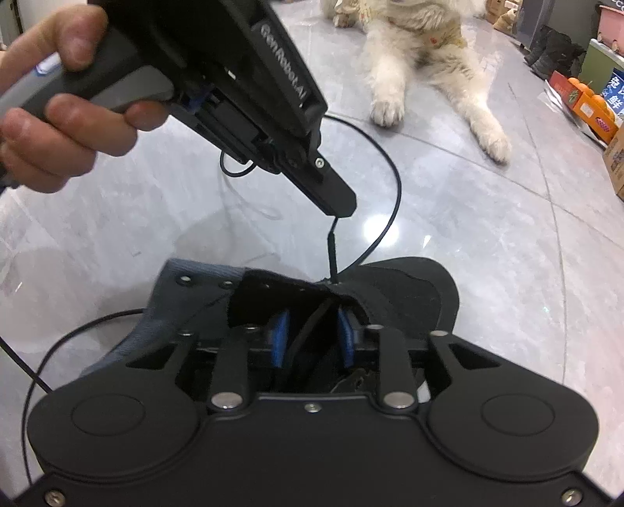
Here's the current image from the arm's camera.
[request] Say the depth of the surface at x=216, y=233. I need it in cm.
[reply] 28.3 centimetres
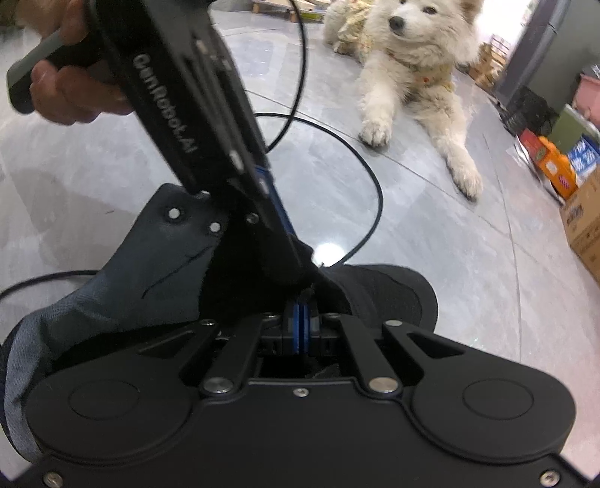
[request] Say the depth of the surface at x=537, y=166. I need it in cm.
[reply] 62.8 centimetres
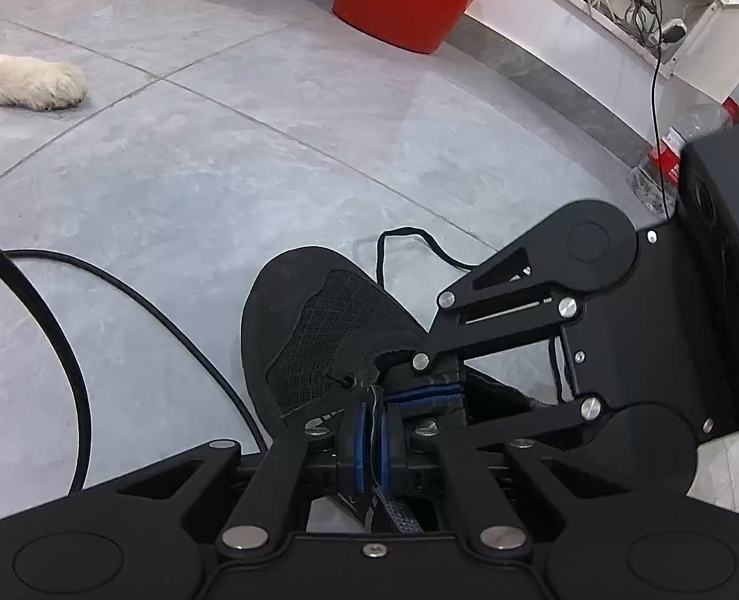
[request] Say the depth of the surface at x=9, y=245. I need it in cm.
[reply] 21.1 centimetres
